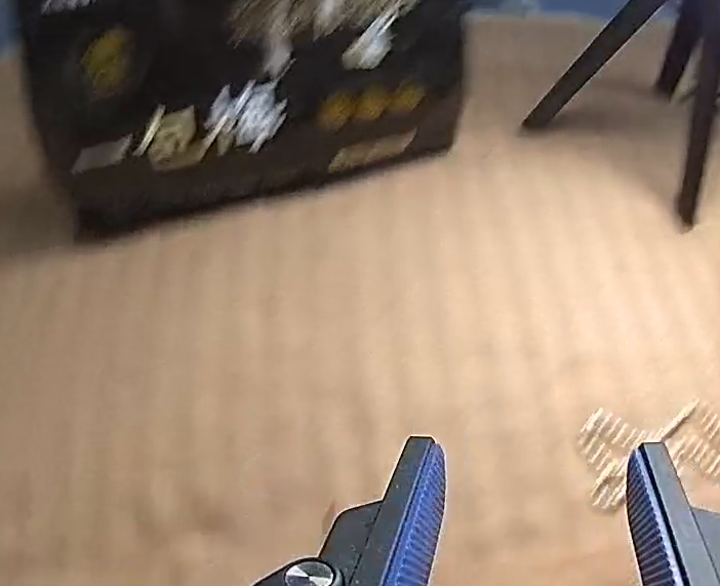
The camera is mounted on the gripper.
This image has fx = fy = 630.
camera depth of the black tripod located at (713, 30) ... 29cm.
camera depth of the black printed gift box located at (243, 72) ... 30cm.
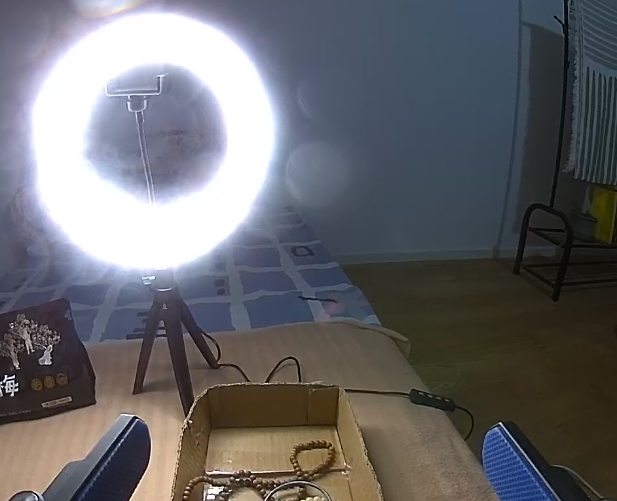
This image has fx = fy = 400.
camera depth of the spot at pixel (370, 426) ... 46cm.
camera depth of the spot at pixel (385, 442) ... 43cm.
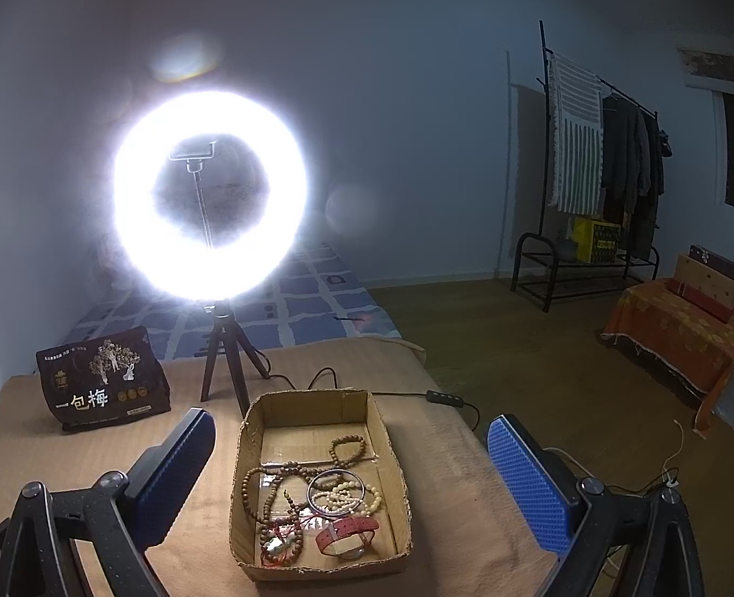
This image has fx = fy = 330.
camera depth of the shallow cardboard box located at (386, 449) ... 37cm.
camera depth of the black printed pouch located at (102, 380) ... 40cm.
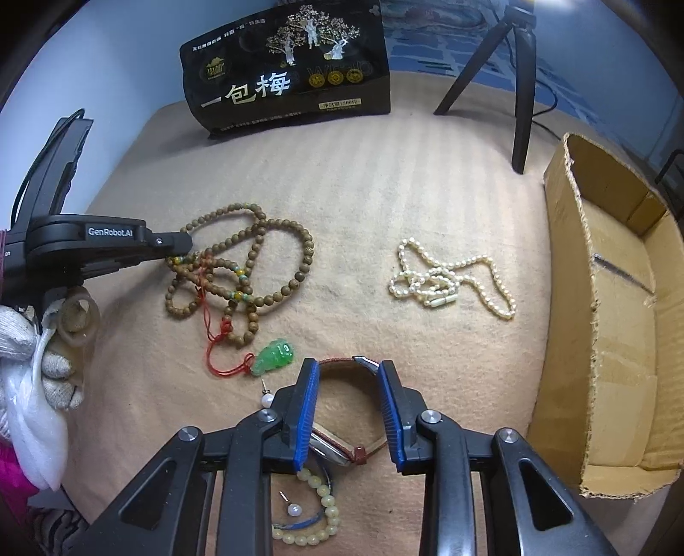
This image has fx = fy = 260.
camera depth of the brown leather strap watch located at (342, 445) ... 12cm.
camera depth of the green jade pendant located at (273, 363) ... 15cm.
